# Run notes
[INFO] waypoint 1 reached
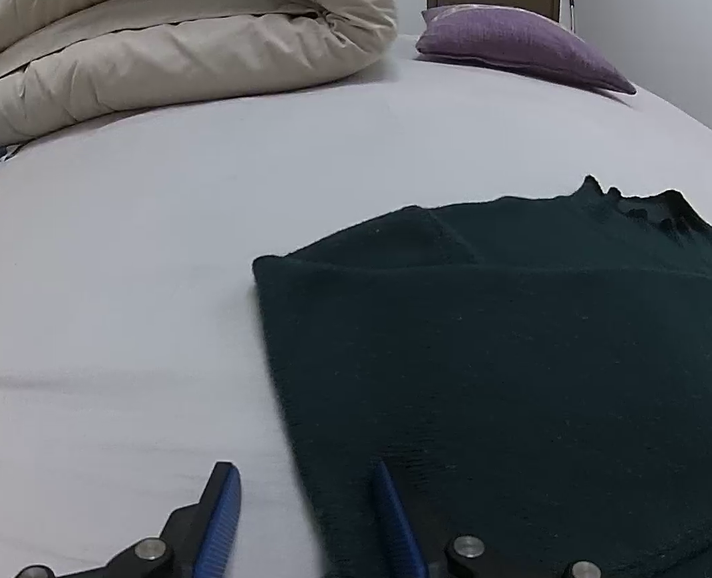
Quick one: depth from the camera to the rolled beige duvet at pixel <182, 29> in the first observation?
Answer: 41.5 cm.
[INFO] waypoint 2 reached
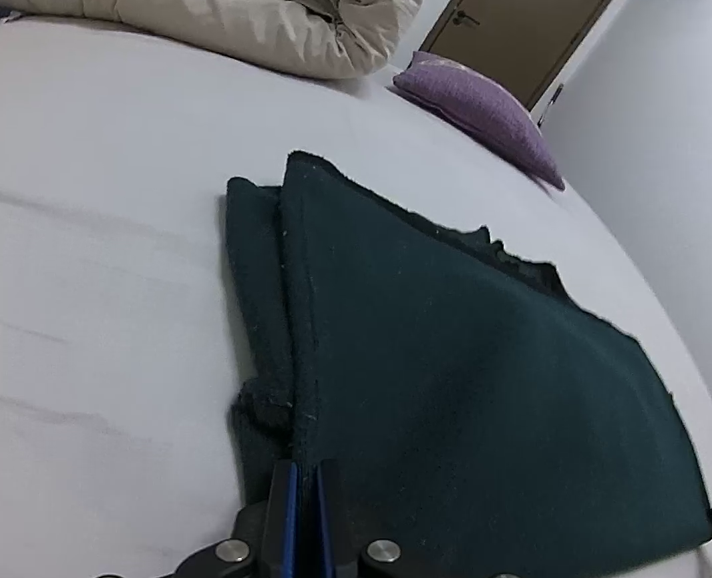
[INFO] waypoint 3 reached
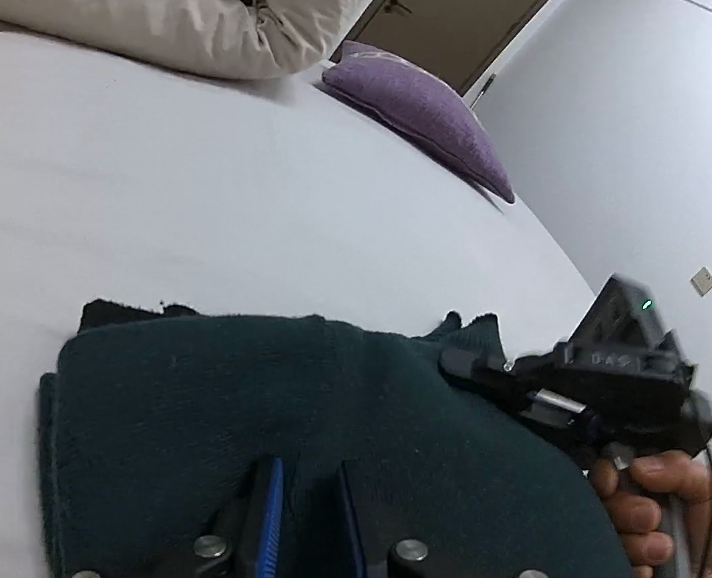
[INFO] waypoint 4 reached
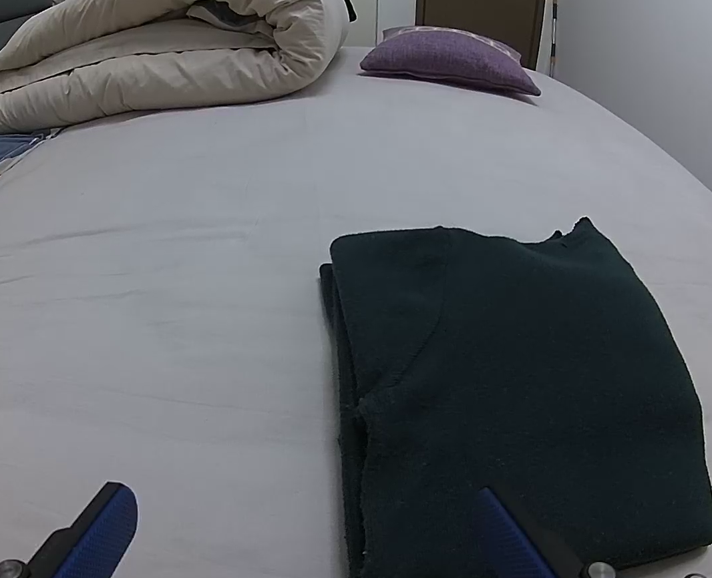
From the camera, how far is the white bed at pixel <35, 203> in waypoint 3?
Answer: 13.8 cm.
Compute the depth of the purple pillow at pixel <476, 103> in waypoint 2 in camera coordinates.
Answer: 77.5 cm.
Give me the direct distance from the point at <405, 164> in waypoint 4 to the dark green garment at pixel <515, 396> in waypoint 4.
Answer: 34.5 cm.
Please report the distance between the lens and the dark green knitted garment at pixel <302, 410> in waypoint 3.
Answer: 12.9 cm.
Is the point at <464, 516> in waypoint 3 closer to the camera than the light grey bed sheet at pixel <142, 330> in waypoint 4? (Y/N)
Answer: Y.
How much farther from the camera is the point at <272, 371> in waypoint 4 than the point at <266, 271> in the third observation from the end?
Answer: 6.1 cm.
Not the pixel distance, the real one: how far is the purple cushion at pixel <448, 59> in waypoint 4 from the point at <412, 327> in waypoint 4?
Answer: 83.9 cm.
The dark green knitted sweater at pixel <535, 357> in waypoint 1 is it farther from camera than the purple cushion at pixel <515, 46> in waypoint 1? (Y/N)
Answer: N.
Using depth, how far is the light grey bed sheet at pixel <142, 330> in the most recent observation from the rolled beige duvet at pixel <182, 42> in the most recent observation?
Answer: 67.7 cm.
